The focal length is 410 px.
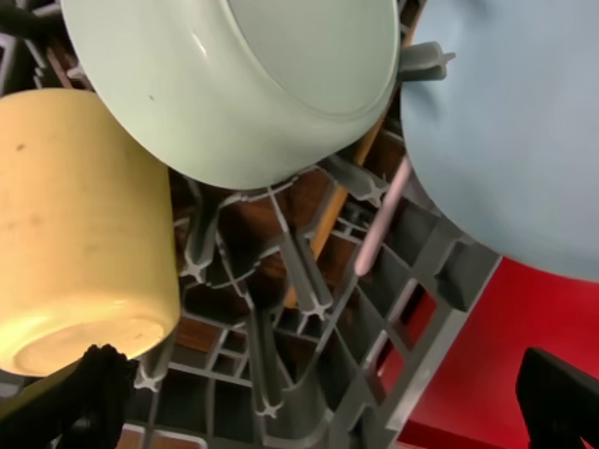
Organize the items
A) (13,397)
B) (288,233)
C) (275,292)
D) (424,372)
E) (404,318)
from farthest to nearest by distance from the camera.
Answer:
(275,292)
(288,233)
(404,318)
(424,372)
(13,397)

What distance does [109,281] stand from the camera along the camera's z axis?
0.400 ft

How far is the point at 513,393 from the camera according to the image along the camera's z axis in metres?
0.326

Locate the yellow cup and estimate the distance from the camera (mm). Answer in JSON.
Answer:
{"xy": [61, 225], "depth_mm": 125}

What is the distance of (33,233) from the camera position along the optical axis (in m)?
0.123

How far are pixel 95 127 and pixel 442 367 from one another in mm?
281

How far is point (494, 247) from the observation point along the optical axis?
0.450 ft

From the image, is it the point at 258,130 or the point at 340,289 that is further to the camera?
the point at 340,289

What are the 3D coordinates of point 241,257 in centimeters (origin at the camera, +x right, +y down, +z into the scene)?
(-3.3, 1.9, 23.5)

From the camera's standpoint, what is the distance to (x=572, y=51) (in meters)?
0.154

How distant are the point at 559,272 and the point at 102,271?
5.53 inches

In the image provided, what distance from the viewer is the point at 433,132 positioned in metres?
0.183

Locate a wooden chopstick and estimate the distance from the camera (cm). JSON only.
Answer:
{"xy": [323, 231], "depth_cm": 22.5}

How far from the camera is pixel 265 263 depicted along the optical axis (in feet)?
0.818

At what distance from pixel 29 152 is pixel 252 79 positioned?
8.0 centimetres

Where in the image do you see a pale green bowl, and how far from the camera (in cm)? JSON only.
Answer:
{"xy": [236, 75], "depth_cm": 10.6}

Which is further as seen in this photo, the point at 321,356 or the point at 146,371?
the point at 321,356

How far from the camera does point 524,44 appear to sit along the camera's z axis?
6.81 inches

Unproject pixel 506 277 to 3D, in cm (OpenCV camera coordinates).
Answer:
(15.2, 3.9, 28.8)

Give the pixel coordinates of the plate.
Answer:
(573, 137)

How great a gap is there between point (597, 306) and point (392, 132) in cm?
24.8
